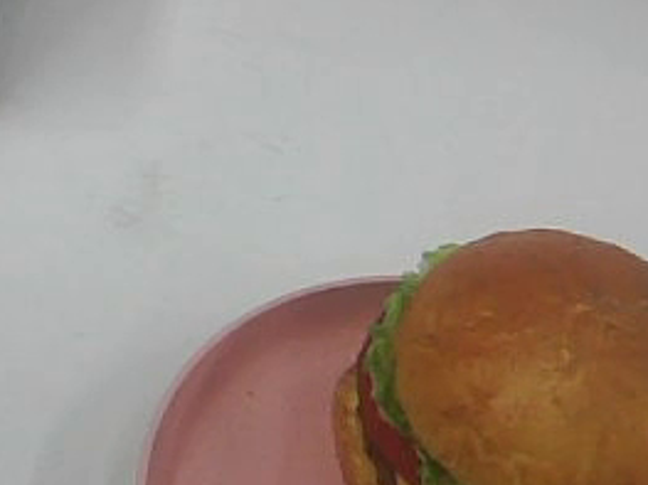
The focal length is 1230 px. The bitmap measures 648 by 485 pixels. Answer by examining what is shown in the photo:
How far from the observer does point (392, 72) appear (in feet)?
1.91

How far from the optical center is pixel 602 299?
0.33 metres

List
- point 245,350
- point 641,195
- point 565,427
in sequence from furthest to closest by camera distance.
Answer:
point 641,195
point 245,350
point 565,427

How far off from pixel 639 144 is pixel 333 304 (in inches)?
7.71

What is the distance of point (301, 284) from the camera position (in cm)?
47.6

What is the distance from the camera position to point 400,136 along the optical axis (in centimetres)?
54.8

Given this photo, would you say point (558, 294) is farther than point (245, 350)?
No

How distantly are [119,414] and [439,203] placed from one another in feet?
0.57

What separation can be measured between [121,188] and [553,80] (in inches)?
8.38

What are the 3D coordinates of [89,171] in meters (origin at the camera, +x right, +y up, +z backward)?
(-0.098, 0.030, -0.509)

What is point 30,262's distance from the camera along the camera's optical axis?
1.535 ft

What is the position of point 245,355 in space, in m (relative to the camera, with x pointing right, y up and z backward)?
(-0.027, -0.039, -0.418)

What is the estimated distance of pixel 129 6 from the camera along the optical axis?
595 mm

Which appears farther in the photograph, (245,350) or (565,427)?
(245,350)

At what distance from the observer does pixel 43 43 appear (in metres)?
0.57

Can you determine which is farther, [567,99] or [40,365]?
[567,99]

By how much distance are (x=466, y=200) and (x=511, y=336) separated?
0.20 m

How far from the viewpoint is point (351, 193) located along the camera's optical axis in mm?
519

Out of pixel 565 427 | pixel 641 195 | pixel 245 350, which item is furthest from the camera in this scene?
pixel 641 195

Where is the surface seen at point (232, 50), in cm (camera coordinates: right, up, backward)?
(-4.3, 9.0, -57.9)

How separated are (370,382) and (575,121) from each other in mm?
248

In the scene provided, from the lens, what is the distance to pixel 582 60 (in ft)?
1.98

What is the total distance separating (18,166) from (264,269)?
11.6cm
